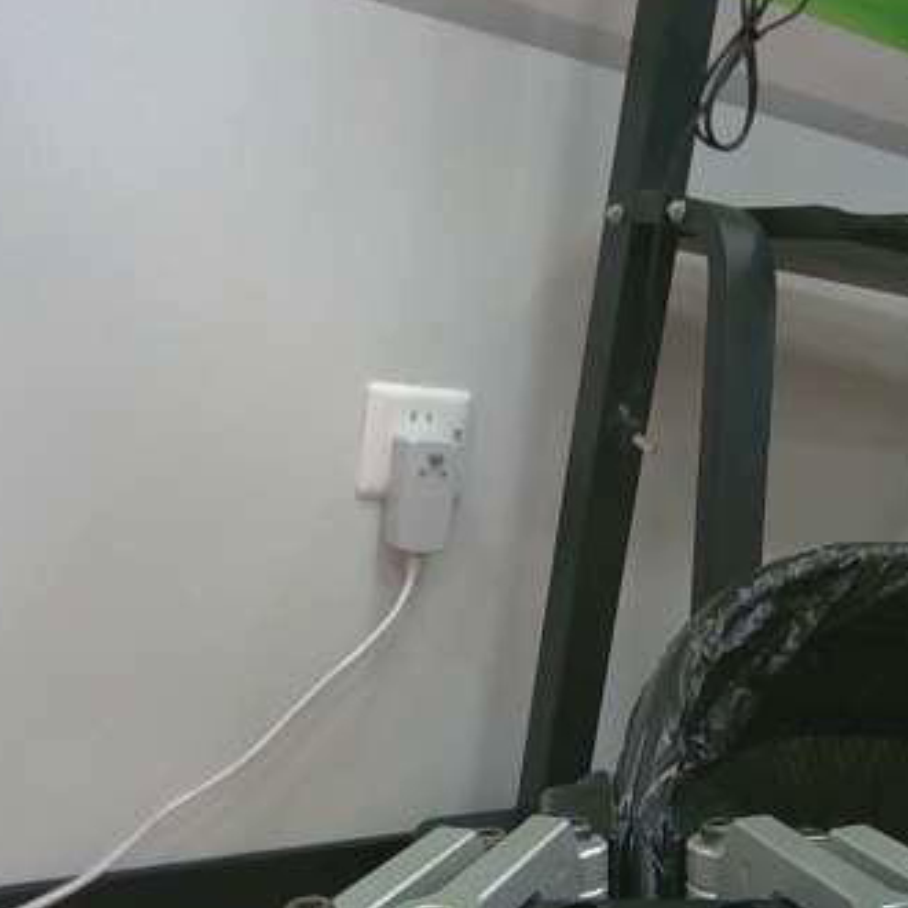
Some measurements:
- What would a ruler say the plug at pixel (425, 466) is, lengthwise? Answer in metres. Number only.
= 0.084
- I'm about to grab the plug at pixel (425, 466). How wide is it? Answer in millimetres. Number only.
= 50
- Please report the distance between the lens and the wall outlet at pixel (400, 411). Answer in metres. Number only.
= 0.803
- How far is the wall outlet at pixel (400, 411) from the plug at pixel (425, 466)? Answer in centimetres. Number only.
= 4.8
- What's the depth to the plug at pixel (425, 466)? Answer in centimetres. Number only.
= 79.2
